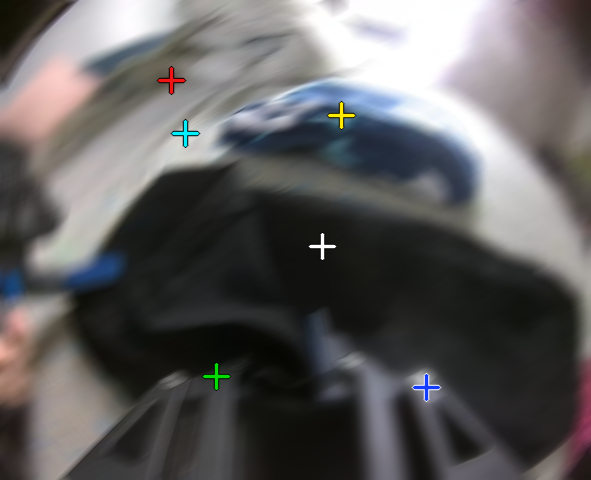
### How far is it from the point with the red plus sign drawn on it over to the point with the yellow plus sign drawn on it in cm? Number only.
75.7

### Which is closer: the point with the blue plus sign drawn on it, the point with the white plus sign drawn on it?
point with the blue plus sign drawn on it

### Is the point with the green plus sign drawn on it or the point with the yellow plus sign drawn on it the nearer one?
point with the green plus sign drawn on it

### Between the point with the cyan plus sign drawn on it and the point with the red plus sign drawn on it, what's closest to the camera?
point with the cyan plus sign drawn on it

